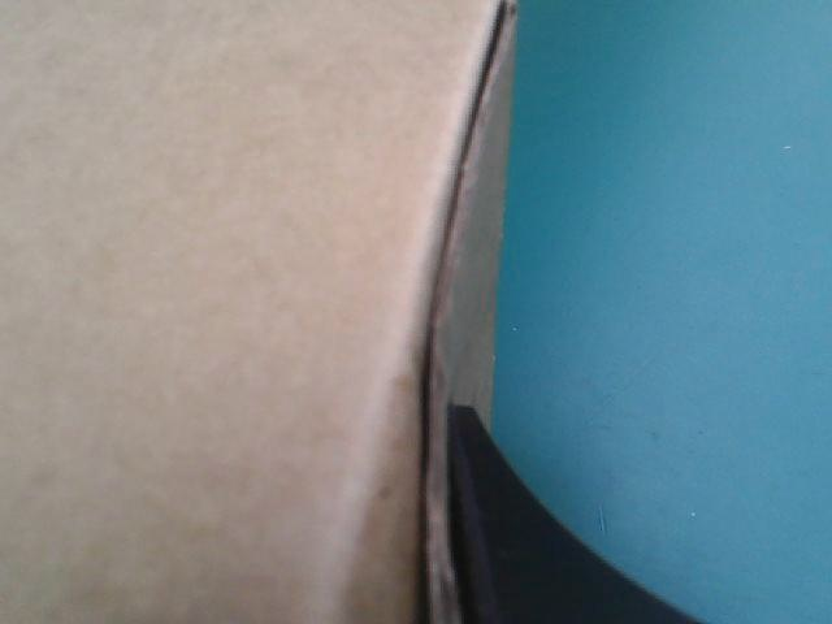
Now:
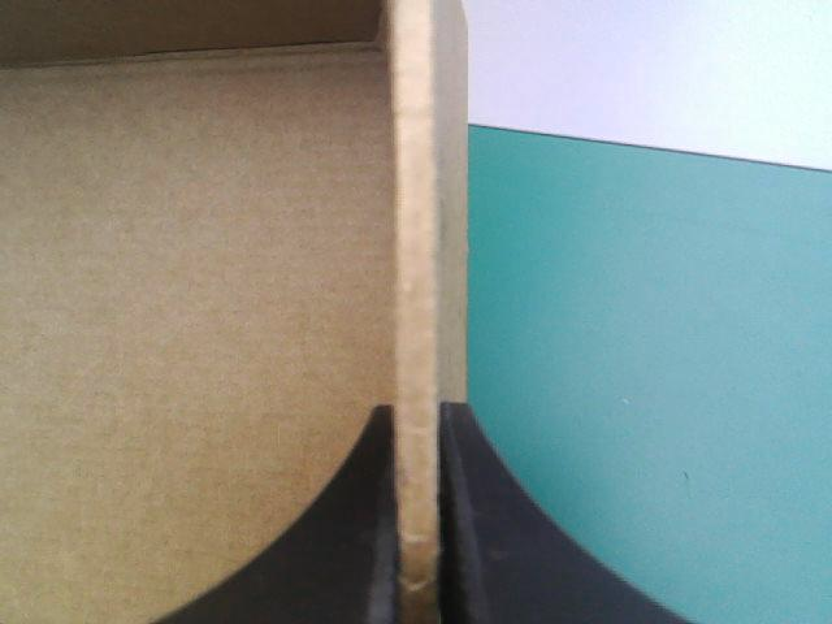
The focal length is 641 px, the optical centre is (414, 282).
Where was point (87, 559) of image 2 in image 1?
out of view
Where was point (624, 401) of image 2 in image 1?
[803, 151]
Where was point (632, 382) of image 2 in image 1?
[816, 130]
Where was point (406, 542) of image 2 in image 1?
moved
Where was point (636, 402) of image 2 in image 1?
[821, 153]
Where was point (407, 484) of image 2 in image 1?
moved
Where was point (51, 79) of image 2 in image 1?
out of view
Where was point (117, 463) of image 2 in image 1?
out of view
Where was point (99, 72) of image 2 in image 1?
out of view
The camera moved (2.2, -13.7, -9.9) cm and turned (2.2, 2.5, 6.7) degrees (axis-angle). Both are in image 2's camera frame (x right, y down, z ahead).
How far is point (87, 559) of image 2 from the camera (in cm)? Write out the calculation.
Match in image 1: out of view, so can't triangulate
Depth ≈ 17.9 cm
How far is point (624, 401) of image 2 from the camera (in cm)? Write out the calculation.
Match in image 1: (803, 151)
Lens distortion: small
With the camera's turn undone = (803, 151) rotated by (-2.2, -2.5, -6.7) degrees = (747, 138)
Shift in y = 138 − 401 = -263 px
Pixels from centre = 138 − 282 = -144 px
Depth = (focal length × move down − pixels from centre × move ahead) / shift = (641 × (-13.7) − (-144) × (-9.9)) / (-263) = (-8781.7 − 1425.6) / (-263) = -10207.3 / (-263) = 38.8 cm
